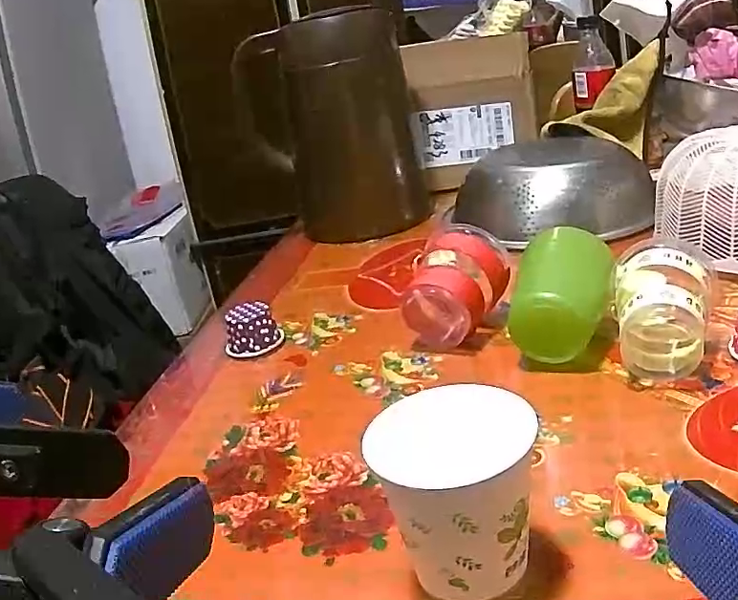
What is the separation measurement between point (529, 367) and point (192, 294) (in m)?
1.159

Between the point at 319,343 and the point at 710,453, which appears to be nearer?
the point at 710,453

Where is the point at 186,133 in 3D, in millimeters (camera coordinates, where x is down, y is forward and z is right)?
(-349, 1438, -386)

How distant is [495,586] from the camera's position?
0.281 metres

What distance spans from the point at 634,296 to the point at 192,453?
0.301 m

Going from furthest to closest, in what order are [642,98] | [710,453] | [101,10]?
[101,10] > [642,98] > [710,453]

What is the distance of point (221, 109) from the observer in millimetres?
1411

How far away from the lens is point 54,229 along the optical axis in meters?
1.211

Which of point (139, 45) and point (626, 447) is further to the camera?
point (139, 45)

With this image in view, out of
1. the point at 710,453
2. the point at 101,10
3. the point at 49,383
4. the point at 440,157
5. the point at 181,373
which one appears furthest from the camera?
the point at 101,10

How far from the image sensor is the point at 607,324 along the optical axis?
19.63 inches

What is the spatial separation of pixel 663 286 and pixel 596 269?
6.1 centimetres

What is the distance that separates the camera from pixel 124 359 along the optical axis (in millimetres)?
1209

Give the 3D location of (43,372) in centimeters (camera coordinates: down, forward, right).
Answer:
(11.8, 111.9, -55.6)

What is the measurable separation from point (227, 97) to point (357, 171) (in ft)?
2.399

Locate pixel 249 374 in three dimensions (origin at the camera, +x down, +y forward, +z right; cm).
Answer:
(5.7, 54.3, -9.2)

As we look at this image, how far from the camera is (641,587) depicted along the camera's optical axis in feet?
0.918

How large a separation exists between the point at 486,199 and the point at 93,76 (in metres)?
1.477

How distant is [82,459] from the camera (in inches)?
6.81

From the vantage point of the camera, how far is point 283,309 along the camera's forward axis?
65.2 cm

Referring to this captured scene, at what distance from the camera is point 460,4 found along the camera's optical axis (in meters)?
1.193

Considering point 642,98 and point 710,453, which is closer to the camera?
point 710,453

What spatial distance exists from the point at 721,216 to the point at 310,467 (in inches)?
14.84
